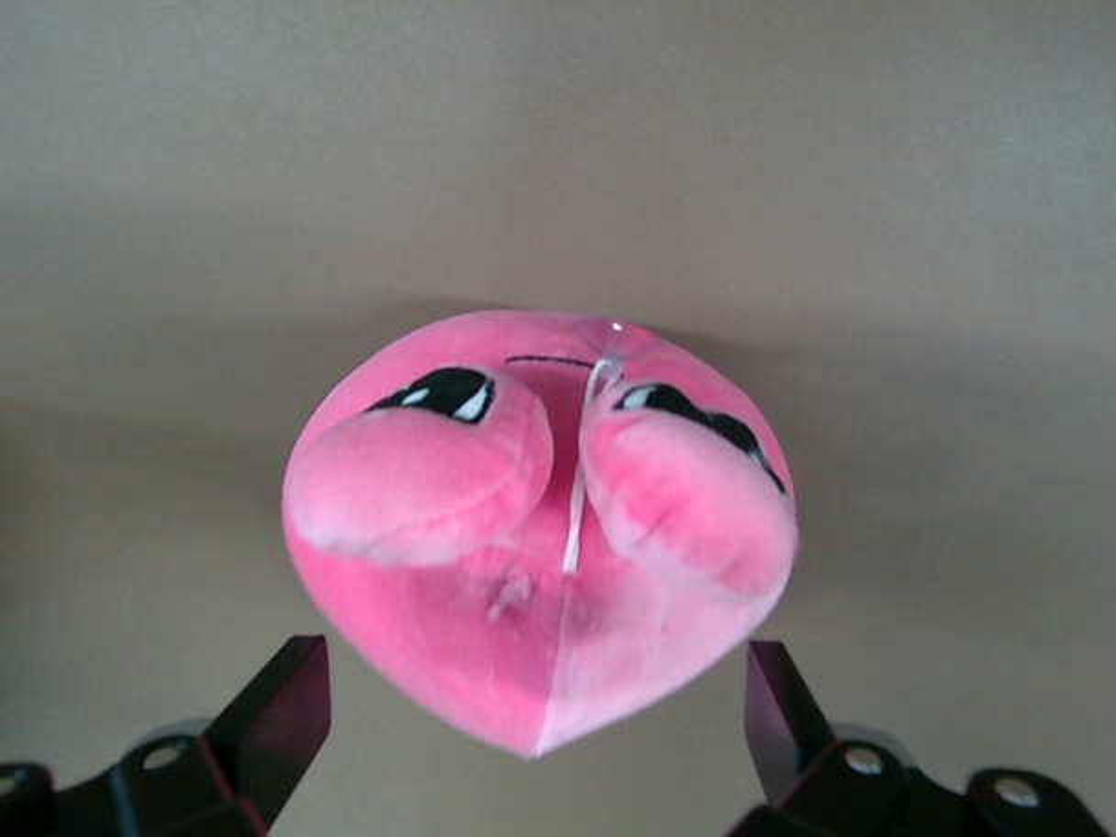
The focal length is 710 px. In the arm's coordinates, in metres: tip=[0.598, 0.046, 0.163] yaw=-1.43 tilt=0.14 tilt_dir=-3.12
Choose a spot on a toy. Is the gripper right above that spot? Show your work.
Toy: at (606, 569)
Where the gripper would land: (552, 594)
Offset right in the image ≈ 0.014 m
Offset up in the image ≈ 0.007 m
Image right, in the arm's axes = (cos(yaw), sin(yaw)) = (cos(-1.43), sin(-1.43)) = (0.140, -0.990)
Image up, in the arm's axes = (-sin(yaw), cos(yaw)) = (0.990, 0.140)
Move = offset right * image right + offset up * image up = 0.014 * (0.140, -0.990) + 0.007 * (0.990, 0.140) = (0.009, -0.013) m
New position = tip + move = (0.598, 0.046) + (0.009, -0.013) = (0.607, 0.033) m
Length of the move = sqrt(0.009^2 + (-0.013)^2) = 0.016 m
Lined up (within 0.02 m)? 0.016 < 0.02, so yes
